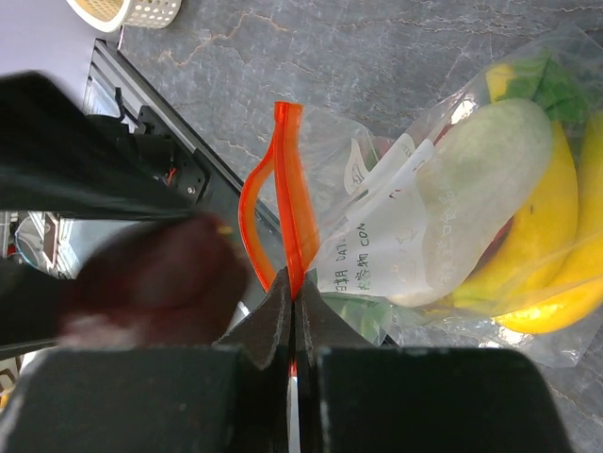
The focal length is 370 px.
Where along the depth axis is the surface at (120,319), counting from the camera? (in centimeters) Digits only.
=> 15.2
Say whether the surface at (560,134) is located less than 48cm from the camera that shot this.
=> Yes
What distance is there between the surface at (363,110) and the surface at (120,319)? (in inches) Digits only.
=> 11.6
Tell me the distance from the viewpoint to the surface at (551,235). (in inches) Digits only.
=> 8.8
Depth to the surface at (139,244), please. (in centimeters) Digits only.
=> 15.7
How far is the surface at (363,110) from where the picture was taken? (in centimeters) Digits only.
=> 36.3
